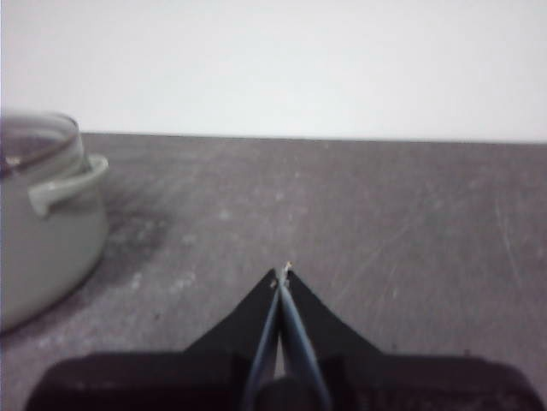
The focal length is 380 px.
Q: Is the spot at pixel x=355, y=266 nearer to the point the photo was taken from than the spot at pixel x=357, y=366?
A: No
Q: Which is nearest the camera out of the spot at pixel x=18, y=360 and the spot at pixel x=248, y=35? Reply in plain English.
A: The spot at pixel x=18, y=360 is in front.
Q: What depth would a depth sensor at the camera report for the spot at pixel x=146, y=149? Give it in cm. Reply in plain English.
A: Approximately 72.7 centimetres.
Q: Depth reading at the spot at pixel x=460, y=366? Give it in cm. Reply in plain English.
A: It's about 5.6 centimetres away.
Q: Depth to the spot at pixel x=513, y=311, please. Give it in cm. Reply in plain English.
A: About 32.7 centimetres.
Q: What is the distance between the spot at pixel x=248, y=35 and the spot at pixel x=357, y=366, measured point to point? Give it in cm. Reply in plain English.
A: Just about 73.6 centimetres.
